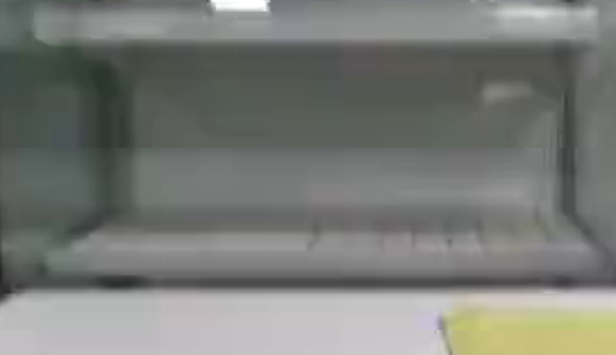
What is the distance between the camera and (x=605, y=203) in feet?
3.754

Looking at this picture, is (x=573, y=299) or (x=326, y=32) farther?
(x=326, y=32)

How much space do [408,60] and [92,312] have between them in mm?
959

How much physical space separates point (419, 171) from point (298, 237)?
36.0 cm

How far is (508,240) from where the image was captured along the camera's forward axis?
4.005ft

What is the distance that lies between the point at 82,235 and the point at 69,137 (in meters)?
0.178

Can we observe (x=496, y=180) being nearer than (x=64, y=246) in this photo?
No

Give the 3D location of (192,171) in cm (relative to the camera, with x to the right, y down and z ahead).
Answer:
(-22.8, -0.8, 158.9)

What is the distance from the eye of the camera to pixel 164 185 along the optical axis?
1597 mm

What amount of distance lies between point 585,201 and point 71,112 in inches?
36.41

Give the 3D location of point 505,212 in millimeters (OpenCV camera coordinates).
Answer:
(385, 68, 1420)

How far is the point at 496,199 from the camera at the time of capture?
1515 millimetres

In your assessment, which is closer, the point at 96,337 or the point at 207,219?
the point at 96,337

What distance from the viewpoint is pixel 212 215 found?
1.484 m

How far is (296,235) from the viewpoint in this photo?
1.317 meters

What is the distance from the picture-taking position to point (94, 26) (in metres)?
1.231

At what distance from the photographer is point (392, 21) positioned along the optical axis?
116.9 cm

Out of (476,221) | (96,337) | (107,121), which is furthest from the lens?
(107,121)

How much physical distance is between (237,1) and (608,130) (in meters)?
0.799

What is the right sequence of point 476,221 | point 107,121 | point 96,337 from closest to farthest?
point 96,337 → point 476,221 → point 107,121

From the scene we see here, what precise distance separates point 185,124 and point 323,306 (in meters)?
0.921

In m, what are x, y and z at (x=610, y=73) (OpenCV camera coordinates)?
(0.477, -0.164, 1.145)

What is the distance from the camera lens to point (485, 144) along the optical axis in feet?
4.969
